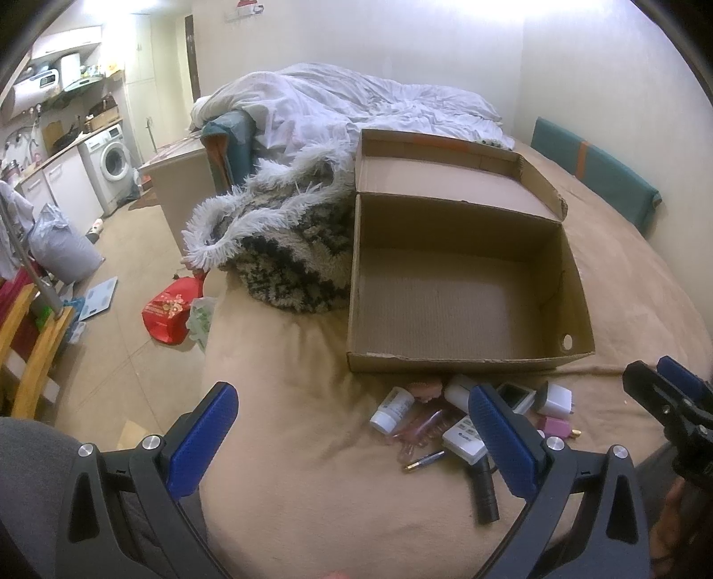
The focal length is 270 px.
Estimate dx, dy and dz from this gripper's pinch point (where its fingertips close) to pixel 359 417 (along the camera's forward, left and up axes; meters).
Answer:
(0.134, -0.006, -0.084)

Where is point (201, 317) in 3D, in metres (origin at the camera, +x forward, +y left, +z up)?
(0.712, 0.444, -0.045)

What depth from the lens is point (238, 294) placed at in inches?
15.16

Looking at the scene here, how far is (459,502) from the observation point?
0.200 metres

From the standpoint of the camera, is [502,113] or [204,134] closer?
[204,134]

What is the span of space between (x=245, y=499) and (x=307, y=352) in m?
0.184

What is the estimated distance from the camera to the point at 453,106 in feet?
4.029

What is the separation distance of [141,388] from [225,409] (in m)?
0.968

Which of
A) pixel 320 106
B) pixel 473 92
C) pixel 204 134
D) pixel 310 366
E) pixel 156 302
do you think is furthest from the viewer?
pixel 473 92

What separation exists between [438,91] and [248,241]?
165.1 centimetres

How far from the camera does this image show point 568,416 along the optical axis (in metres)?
0.248

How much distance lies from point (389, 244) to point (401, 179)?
92 millimetres

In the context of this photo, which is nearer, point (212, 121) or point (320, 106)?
point (212, 121)

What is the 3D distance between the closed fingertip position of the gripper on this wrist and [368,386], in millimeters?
170

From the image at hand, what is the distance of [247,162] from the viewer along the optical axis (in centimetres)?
50.5

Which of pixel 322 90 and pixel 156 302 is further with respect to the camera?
pixel 322 90

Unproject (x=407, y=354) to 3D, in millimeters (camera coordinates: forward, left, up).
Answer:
(317, -63, -62)

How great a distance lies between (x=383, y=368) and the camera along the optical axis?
26.4cm

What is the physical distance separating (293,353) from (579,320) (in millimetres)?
354

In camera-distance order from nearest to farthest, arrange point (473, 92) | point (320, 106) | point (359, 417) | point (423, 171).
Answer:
point (359, 417), point (423, 171), point (320, 106), point (473, 92)

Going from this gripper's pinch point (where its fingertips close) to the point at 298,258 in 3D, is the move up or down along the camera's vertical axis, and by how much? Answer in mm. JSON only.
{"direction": "up", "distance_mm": 88}

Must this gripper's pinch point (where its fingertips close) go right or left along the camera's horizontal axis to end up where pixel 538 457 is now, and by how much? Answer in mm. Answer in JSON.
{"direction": "right", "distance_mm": 54}

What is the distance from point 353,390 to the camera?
28.6 cm

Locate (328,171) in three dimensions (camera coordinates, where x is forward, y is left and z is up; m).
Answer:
(0.352, 0.035, 0.183)

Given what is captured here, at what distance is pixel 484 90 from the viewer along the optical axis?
4.062ft

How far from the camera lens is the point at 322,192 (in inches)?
13.69

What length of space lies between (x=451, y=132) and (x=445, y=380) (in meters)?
1.078
